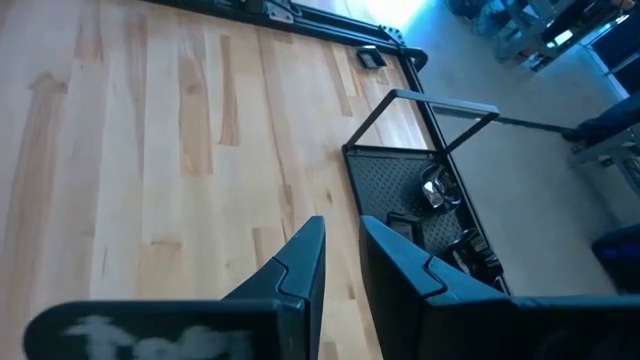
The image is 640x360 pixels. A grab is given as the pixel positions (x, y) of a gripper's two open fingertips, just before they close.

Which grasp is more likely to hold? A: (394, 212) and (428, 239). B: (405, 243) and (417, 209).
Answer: B

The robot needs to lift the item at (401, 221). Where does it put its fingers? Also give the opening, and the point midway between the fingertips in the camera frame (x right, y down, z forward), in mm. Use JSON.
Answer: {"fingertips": [[402, 233], [410, 211]], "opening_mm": 50, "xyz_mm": [146, 74, 543]}

